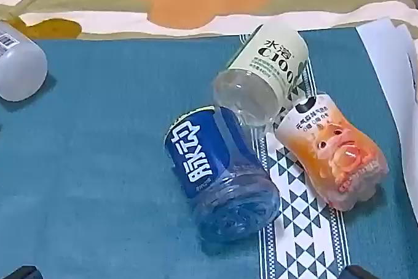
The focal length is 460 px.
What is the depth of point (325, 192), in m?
0.34
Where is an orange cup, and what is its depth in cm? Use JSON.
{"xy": [336, 152], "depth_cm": 32.5}
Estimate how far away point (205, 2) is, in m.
0.85
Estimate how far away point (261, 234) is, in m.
0.34
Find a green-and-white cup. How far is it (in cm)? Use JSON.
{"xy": [262, 74], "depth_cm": 36.9}
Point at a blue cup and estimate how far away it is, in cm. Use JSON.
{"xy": [220, 179], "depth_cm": 30.3}
